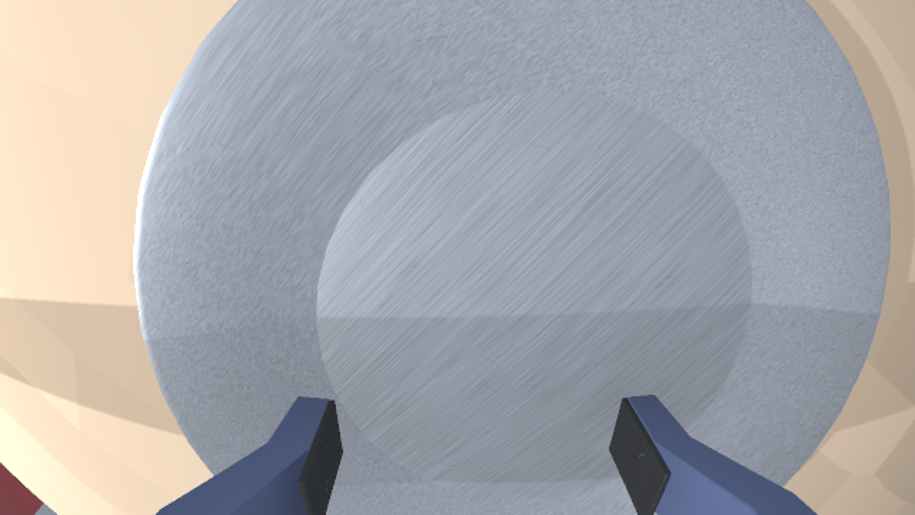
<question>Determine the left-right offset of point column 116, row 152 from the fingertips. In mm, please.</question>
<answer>Left by 120 mm.</answer>
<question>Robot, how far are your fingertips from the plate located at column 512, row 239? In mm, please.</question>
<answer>Around 54 mm.</answer>
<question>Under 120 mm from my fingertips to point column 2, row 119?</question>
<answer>Nope.</answer>
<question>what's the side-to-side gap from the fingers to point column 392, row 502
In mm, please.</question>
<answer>Left by 30 mm.</answer>
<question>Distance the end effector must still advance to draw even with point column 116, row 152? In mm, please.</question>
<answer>Around 24 mm.</answer>
